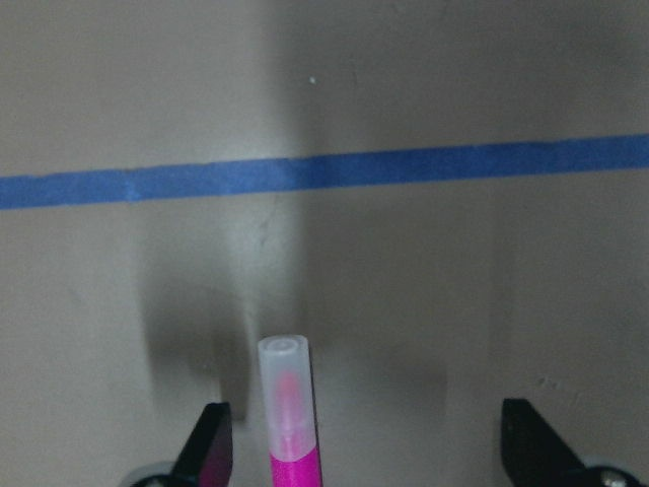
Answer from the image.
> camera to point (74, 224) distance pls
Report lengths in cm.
15.0
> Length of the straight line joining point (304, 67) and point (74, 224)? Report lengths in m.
0.088
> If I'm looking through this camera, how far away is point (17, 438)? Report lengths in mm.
163
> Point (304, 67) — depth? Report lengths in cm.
14.0
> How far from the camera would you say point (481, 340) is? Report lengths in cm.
15.5
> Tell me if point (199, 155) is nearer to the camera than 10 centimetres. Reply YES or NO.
NO
